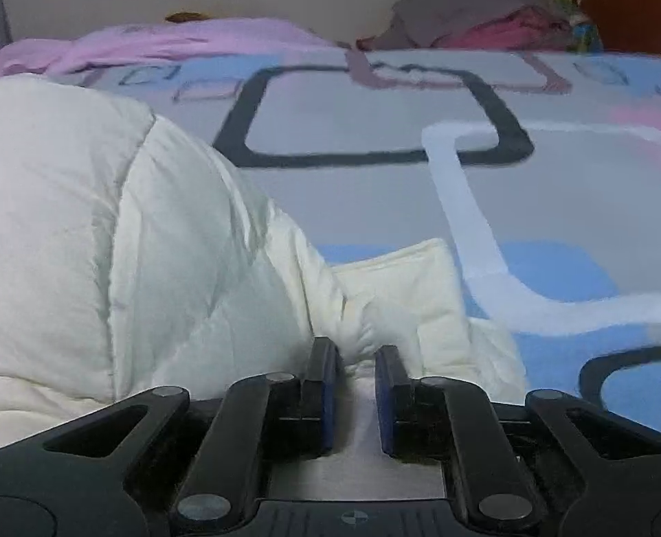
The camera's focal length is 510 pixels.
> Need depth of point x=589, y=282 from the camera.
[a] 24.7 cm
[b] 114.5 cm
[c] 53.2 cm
a
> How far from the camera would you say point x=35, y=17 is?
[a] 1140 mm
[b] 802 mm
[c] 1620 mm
c
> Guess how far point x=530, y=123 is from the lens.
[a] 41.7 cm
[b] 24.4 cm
a
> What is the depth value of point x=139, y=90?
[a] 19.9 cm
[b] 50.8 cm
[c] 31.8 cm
b
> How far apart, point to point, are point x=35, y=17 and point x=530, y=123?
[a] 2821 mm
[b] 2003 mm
b
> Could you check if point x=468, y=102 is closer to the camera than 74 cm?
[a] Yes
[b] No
a
